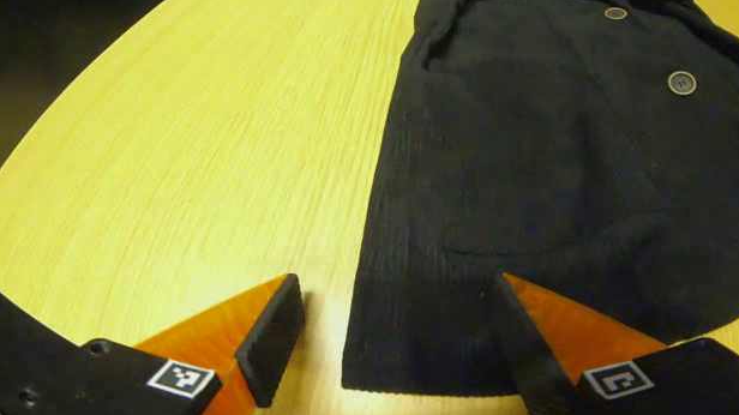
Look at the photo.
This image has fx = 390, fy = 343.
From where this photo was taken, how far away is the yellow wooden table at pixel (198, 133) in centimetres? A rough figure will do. 21 cm
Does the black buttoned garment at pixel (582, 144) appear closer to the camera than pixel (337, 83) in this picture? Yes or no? yes
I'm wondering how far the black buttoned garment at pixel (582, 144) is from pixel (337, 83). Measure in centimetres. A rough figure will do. 15 cm
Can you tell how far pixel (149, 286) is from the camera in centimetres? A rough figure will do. 16 cm
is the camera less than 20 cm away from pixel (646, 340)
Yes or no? yes
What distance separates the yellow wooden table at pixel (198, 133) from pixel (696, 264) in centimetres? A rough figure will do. 27 cm
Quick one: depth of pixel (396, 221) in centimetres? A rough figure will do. 16 cm
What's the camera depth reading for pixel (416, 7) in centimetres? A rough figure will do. 27 cm
